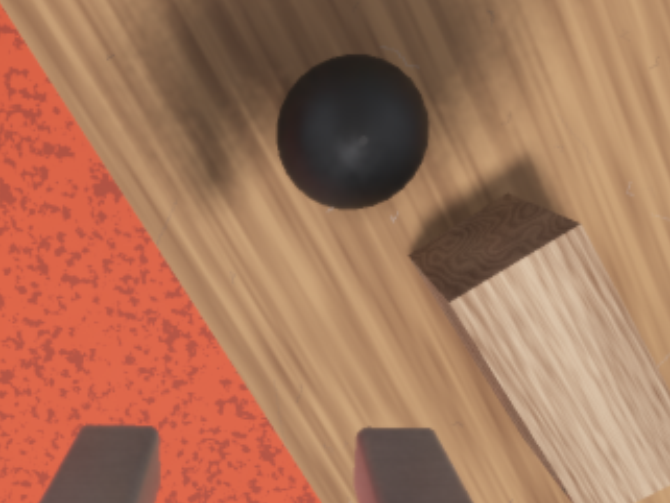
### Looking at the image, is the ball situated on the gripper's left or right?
From what I can see, right.

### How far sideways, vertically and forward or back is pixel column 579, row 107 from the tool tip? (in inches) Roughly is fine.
You'd move 4 in right, 2 in up and 4 in forward.

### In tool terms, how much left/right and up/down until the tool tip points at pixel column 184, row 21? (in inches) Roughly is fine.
Shift 1 in left and 3 in up.

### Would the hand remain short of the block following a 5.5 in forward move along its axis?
no

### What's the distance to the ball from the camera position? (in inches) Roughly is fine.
Its depth is about 6 in.

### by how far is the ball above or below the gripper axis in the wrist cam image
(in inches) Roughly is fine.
2 in up relative to the gripper axis.

